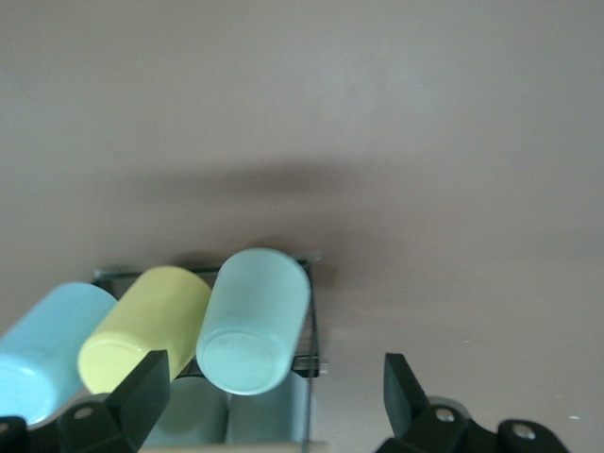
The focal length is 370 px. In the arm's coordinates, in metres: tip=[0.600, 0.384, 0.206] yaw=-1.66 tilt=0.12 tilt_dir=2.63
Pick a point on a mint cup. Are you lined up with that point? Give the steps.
Mint cup: at (253, 319)
Spot straight below the gripper: (294, 284)
Error right in the picture: about -0.022 m
Error up in the picture: about -0.006 m
Picture right, in the arm's axes = (cos(yaw), sin(yaw)) = (cos(-1.66), sin(-1.66)) = (-0.089, -0.996)
Picture up, in the arm's axes = (-sin(yaw), cos(yaw)) = (0.996, -0.089)
Move = error right * picture right + error up * picture up = -0.022 * (-0.089, -0.996) + (-0.006) * (0.996, -0.089) = (-0.004, 0.022) m
Target = tip + move = (0.600, 0.384) + (-0.004, 0.022) = (0.596, 0.406) m
Length of the move = sqrt((-0.004)^2 + 0.022^2) = 0.022 m
Lined up (within 0.02 m)? 0.022 >= 0.02, so no
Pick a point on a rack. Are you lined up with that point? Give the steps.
Rack: at (311, 363)
Spot straight below the gripper: (294, 284)
Error right in the picture: about 0.010 m
Error up in the picture: about -0.134 m
Picture right, in the arm's axes = (cos(yaw), sin(yaw)) = (cos(-1.66), sin(-1.66)) = (-0.089, -0.996)
Picture up, in the arm's axes = (-sin(yaw), cos(yaw)) = (0.996, -0.089)
Move = error right * picture right + error up * picture up = 0.010 * (-0.089, -0.996) + (-0.134) * (0.996, -0.089) = (-0.134, 0.002) m
Target = tip + move = (0.600, 0.384) + (-0.134, 0.002) = (0.466, 0.386) m
Length of the move = sqrt((-0.134)^2 + 0.002^2) = 0.134 m
Lined up (within 0.02 m)? 0.134 >= 0.02, so no
